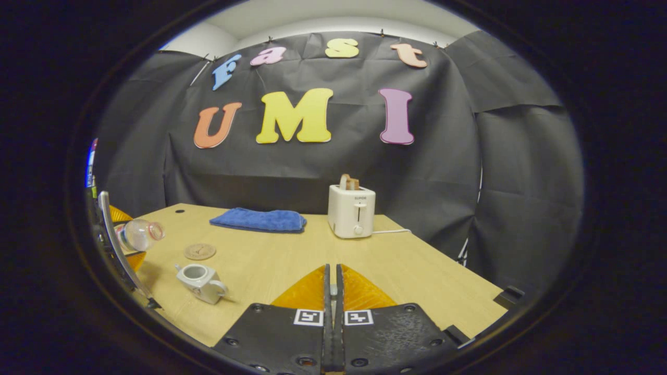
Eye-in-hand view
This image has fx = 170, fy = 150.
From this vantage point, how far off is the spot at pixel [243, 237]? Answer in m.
0.458 m.

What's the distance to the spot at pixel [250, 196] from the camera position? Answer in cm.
74.0 cm.

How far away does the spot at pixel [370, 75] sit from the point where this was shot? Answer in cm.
66.6 cm.

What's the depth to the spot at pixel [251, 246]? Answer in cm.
41.1 cm.

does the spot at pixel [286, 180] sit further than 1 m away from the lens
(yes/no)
No.

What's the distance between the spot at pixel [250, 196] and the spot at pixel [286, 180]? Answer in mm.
207 mm.

